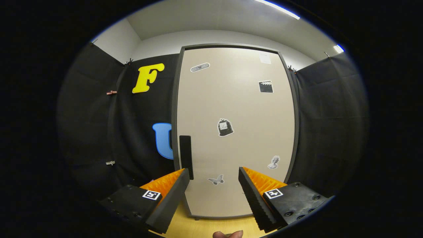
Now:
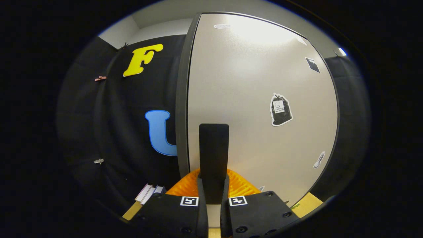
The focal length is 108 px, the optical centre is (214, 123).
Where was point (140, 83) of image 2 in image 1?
[147, 99]
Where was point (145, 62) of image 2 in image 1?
[150, 81]
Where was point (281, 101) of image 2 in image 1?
[225, 122]
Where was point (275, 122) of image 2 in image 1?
[220, 134]
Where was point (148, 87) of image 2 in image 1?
[154, 103]
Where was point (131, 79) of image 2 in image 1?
[139, 95]
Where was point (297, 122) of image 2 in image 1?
[240, 135]
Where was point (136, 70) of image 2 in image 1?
[143, 88]
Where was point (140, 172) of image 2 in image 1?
[147, 173]
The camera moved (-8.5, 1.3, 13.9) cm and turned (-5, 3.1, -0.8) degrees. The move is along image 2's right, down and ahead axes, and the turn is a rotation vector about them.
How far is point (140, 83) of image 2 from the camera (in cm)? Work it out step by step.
Match in image 1: (147, 99)
Lens distortion: too large to triangulate
Estimated depth ≈ 52.1 cm
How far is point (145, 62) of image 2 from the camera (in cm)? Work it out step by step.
Match in image 1: (150, 81)
Lens distortion: too large to triangulate
Estimated depth ≈ 49.7 cm
